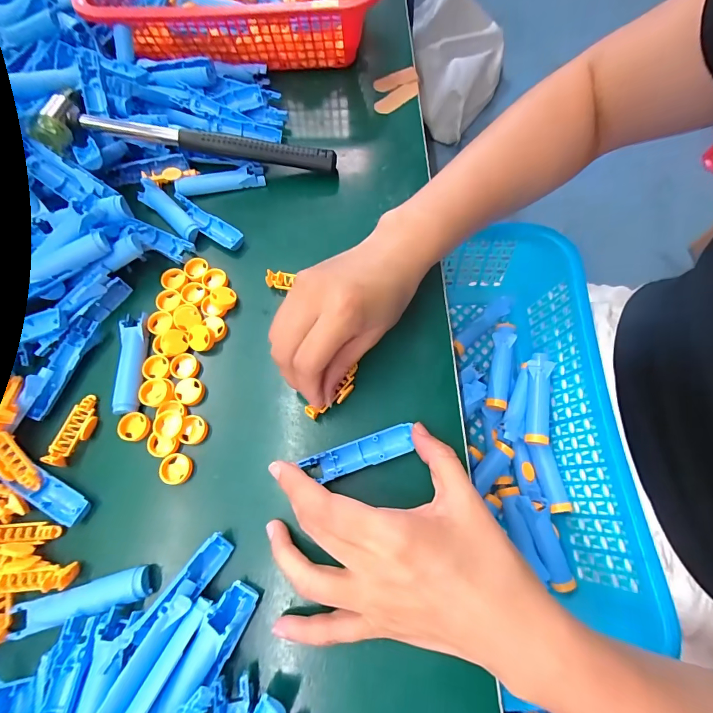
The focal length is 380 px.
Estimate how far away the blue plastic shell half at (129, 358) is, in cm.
27.2
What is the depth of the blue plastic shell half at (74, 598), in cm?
22.0
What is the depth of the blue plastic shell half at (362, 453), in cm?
24.2
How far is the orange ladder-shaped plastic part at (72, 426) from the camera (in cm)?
25.8
